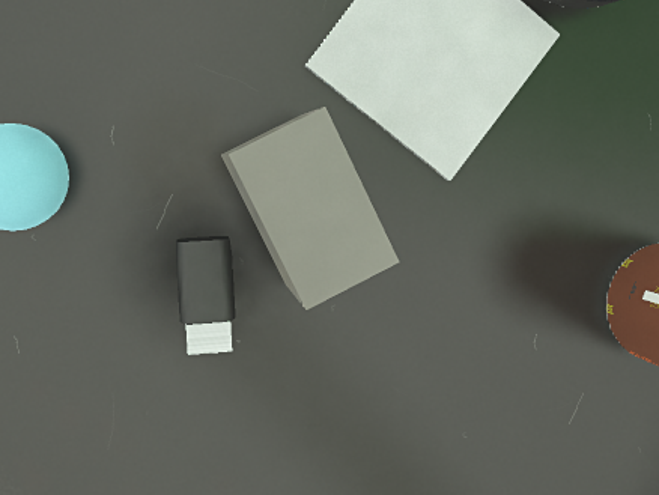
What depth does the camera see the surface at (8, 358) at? ~34.1 centimetres
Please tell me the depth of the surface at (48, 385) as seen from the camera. ~34.5 centimetres
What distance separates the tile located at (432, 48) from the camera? ~35.3 centimetres
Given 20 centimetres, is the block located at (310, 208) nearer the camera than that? No
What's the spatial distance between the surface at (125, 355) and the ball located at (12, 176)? ~9.1 centimetres
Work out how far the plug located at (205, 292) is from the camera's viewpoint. ~33.5 centimetres
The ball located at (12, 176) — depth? ~29.6 centimetres
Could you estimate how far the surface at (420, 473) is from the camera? ~37.7 centimetres
